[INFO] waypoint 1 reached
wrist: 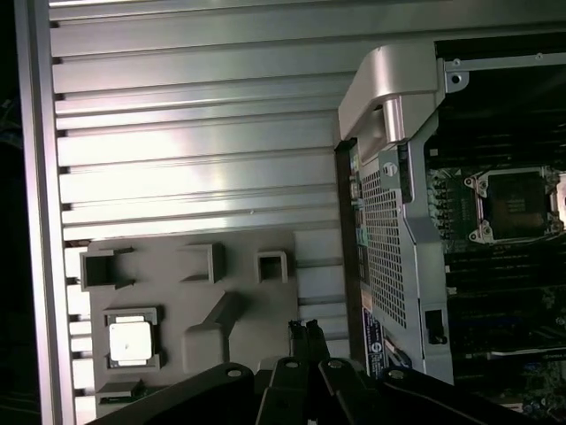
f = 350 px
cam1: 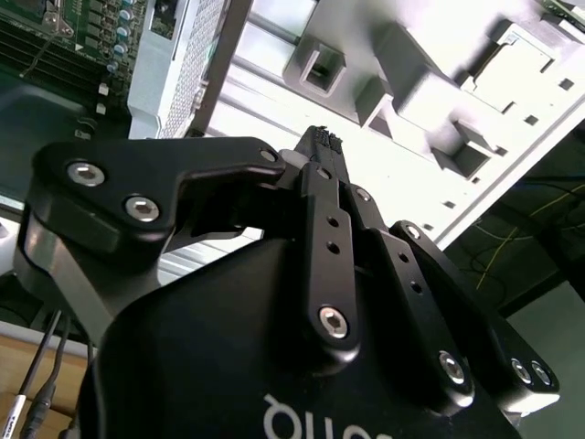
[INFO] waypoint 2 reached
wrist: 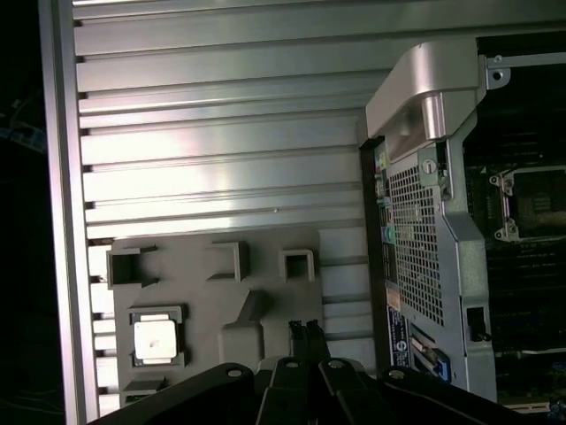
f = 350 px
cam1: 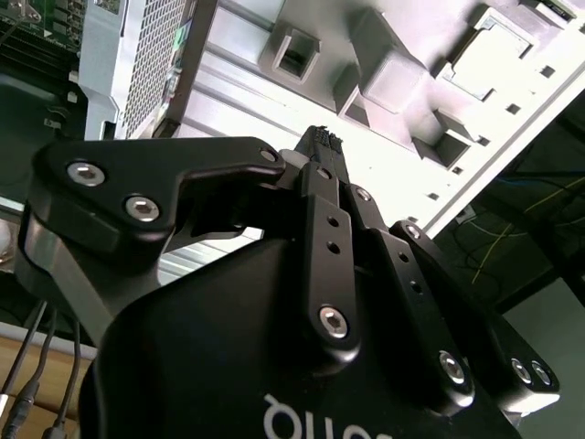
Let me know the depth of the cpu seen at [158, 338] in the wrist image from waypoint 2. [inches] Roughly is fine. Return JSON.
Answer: {"result_in": 14}
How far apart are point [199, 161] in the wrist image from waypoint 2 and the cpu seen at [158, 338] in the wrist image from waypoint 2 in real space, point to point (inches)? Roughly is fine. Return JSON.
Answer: {"result_in": 7}
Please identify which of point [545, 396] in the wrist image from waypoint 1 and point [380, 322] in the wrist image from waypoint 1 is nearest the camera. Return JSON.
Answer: {"result": "point [380, 322] in the wrist image from waypoint 1"}
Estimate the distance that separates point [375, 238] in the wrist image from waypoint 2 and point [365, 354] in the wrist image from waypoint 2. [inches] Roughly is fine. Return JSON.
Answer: {"result_in": 5}
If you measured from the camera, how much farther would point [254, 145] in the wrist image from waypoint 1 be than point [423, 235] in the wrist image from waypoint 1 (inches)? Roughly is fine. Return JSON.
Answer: {"result_in": 6}
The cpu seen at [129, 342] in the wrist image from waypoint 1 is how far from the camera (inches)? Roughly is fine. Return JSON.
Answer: {"result_in": 14}
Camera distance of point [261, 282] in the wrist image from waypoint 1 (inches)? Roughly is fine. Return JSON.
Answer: {"result_in": 13}
